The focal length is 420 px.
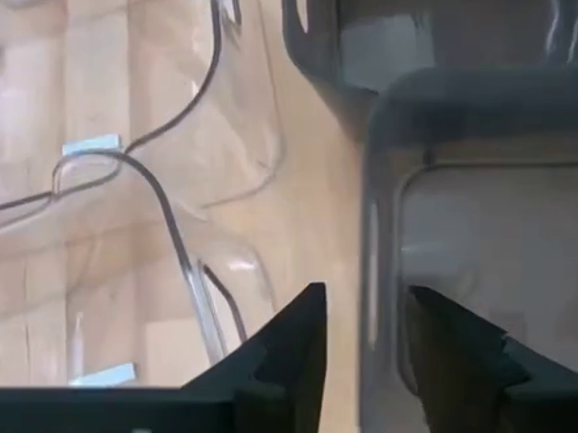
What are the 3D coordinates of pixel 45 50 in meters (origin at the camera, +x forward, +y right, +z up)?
(0.301, -0.162, 0.111)

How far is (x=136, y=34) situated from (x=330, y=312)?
214mm

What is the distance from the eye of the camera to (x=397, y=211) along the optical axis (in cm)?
21.0

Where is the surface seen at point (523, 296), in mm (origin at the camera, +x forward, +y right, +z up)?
(187, 111, -38)

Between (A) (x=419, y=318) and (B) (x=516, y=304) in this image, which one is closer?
(A) (x=419, y=318)

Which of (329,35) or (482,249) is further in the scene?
(329,35)

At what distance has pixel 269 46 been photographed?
25.3 centimetres

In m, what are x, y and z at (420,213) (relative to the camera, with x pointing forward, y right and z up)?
(0.208, 0.067, 0.002)

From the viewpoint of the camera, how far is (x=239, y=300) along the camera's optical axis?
8.95 inches

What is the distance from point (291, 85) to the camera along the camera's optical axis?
0.244 metres

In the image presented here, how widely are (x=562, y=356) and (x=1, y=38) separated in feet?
1.300

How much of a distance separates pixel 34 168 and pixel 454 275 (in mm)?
261

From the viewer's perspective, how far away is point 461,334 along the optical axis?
2.85 inches

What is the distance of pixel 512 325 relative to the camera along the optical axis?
7.32 inches

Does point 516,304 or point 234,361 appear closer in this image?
point 234,361

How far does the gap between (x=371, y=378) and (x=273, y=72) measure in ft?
0.577

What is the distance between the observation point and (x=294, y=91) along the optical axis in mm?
243

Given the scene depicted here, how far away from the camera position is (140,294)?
244 millimetres

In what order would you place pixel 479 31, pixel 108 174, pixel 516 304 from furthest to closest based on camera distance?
1. pixel 108 174
2. pixel 479 31
3. pixel 516 304

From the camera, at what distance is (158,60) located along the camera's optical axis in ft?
0.895

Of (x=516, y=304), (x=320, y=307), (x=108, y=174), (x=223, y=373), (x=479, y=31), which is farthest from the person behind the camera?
(x=108, y=174)

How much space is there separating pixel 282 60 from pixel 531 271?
17.7 cm

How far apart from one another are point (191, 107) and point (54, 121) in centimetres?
9.6
